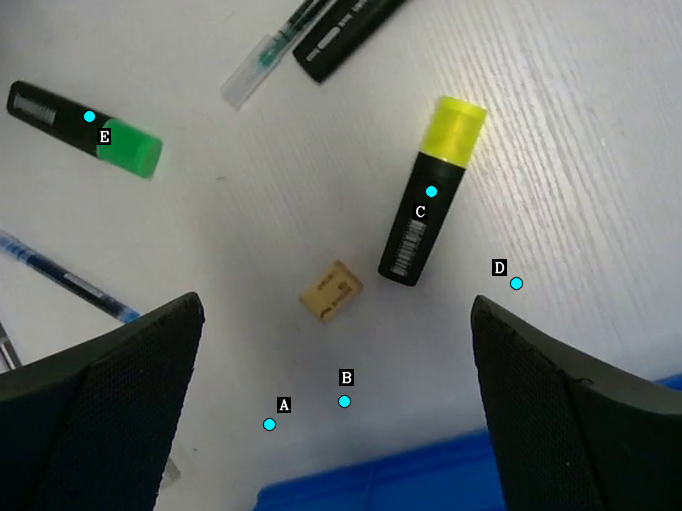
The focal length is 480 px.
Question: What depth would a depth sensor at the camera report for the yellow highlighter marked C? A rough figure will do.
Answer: The camera is 26 cm from the yellow highlighter marked C.

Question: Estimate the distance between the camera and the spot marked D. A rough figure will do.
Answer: The camera is 27 cm from the spot marked D.

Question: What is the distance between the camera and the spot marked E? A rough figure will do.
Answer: Looks like 30 cm.

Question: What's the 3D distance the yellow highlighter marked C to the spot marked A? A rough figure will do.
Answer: Around 19 cm, point to point.

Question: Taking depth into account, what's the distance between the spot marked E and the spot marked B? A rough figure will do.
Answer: Somewhere around 24 cm.

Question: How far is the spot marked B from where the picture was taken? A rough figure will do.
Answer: Close to 31 cm.

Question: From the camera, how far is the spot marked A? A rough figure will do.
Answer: 32 cm from the camera.

